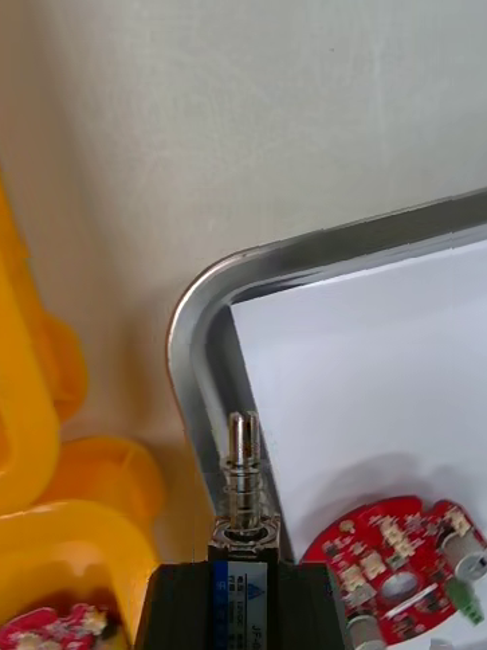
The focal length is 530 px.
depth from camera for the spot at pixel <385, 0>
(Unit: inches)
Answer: 7.9 in
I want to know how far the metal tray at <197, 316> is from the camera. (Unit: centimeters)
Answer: 19.4 cm
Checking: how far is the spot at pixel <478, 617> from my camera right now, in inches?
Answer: 9.5 in
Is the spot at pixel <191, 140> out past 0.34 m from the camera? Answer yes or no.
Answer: no
